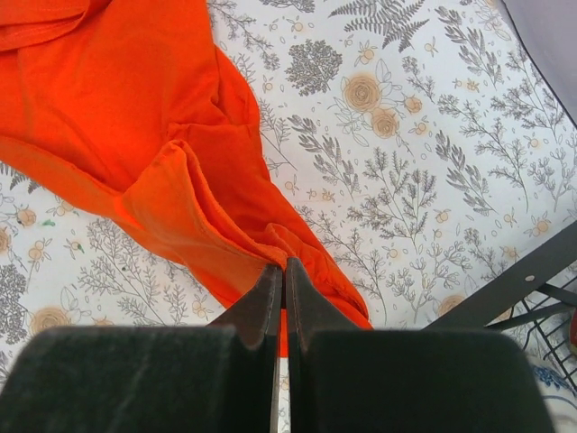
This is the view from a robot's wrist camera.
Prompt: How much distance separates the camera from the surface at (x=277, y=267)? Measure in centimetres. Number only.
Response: 13.3

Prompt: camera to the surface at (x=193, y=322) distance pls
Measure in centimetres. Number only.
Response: 37.5

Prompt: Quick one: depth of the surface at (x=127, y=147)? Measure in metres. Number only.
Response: 0.364

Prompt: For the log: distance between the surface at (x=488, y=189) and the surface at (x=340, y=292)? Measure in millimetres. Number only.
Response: 204

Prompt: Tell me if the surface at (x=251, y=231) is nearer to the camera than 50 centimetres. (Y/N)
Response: Y

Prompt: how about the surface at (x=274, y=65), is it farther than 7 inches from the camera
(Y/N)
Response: Y

